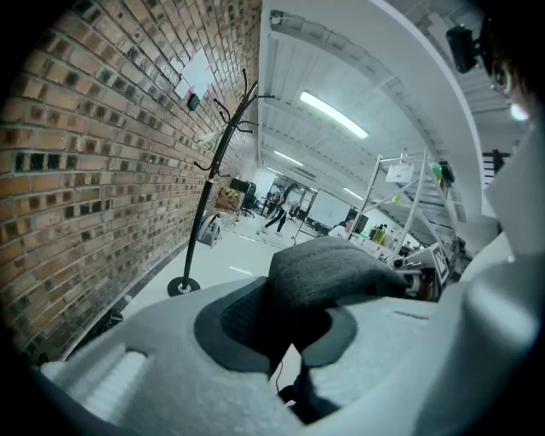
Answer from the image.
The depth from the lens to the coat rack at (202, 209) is 0.80 meters.
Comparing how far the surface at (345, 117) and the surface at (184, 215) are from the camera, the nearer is the surface at (184, 215).
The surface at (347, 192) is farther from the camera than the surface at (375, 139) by 2.69 meters.
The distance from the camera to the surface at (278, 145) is 4.10 meters.
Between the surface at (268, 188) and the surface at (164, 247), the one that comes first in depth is the surface at (164, 247).
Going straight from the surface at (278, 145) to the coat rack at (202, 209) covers 4.13 meters.
